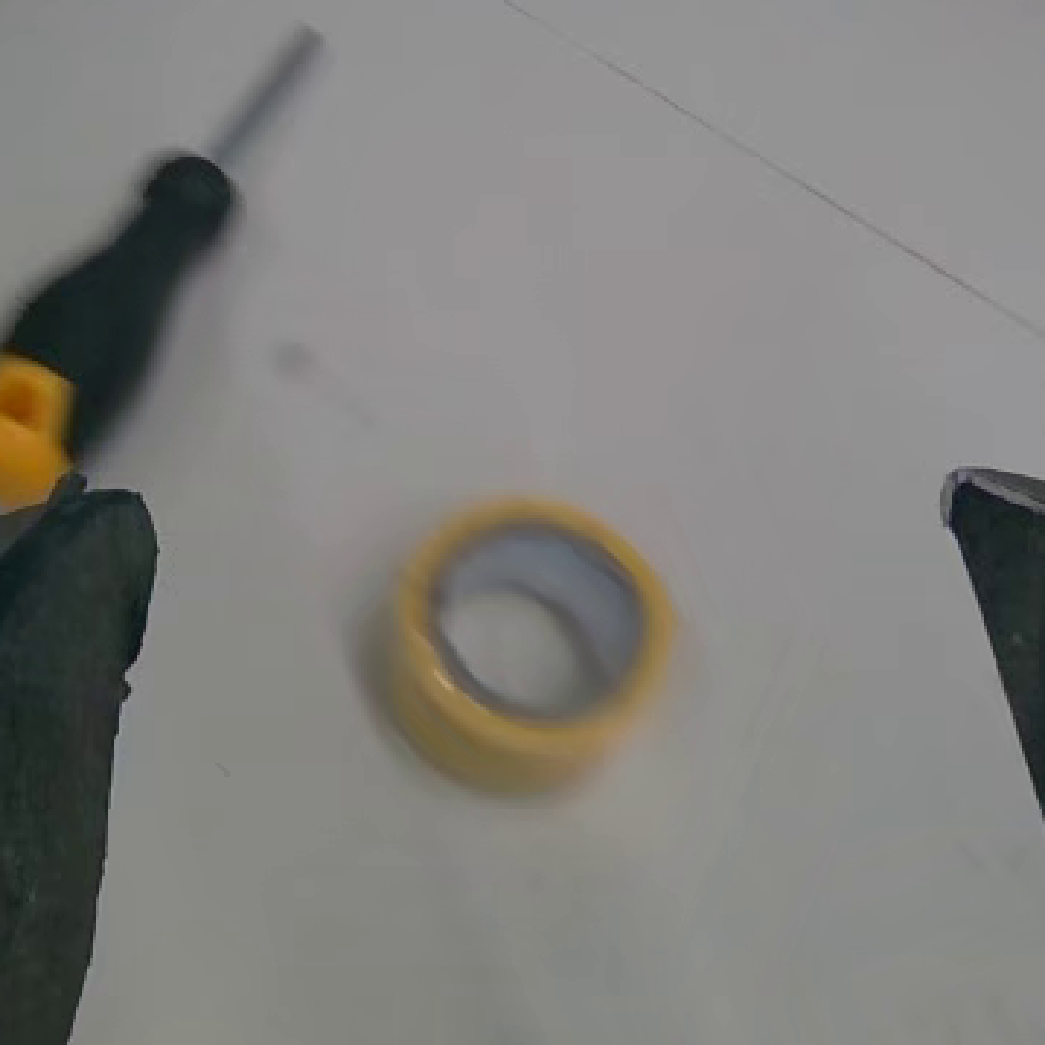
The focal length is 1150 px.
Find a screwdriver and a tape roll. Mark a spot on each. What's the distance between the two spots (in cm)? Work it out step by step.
Screwdriver: at (68, 362), depth ≈ 19.4 cm
Tape roll: at (548, 551), depth ≈ 18.9 cm
Difference across the image ≈ 8.7 cm
Depth difference = 19.4 − 18.9 = 0.5 cm
Total distance = √(difference across the image² + depth difference²) = √(8.7² + 0.5²) = 8.7 cm
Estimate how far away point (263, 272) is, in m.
0.227
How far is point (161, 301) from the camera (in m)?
0.213
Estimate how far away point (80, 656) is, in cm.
8.2
